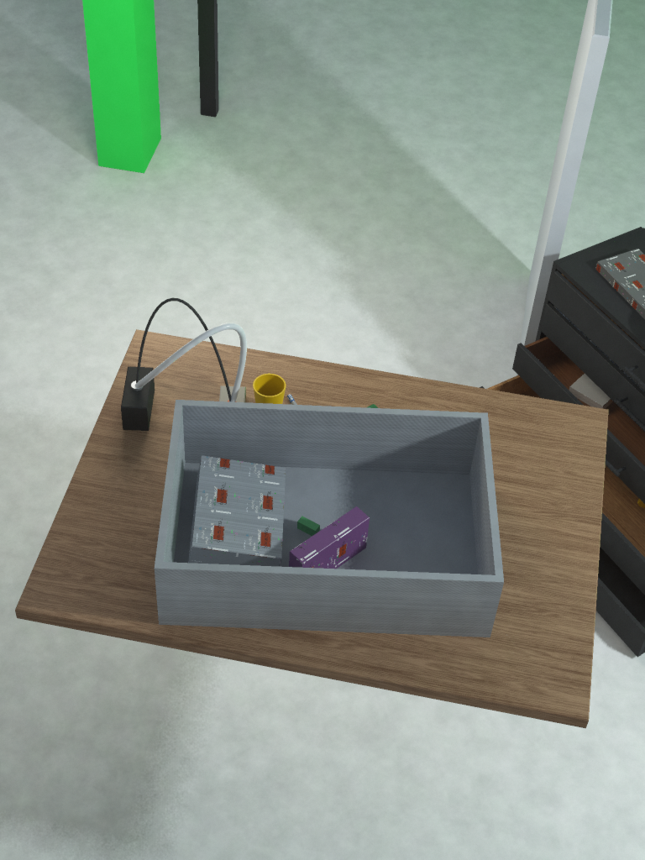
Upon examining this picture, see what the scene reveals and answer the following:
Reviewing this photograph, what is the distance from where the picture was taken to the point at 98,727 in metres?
3.021

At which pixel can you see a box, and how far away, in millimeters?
[333, 542], 2382 millimeters

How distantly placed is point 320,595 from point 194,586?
0.220m

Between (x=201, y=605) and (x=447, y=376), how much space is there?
171.5 centimetres

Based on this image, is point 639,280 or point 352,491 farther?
point 639,280

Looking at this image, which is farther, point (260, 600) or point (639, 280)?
point (639, 280)

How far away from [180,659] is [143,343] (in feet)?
3.009

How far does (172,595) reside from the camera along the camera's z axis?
7.505 feet

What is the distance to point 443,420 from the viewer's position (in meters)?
2.512

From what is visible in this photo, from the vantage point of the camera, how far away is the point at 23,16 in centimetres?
509.7

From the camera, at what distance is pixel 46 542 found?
2468 mm

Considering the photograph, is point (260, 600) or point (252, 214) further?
point (252, 214)

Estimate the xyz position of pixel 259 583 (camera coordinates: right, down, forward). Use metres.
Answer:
(-0.108, 0.265, 2.258)

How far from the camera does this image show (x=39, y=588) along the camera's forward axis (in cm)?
239.7

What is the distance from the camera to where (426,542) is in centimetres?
250.6

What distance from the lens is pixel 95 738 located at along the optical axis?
3.001 m

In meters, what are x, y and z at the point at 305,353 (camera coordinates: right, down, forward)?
(-0.051, -0.226, 3.891)

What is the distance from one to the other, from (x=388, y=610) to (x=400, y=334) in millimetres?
1768
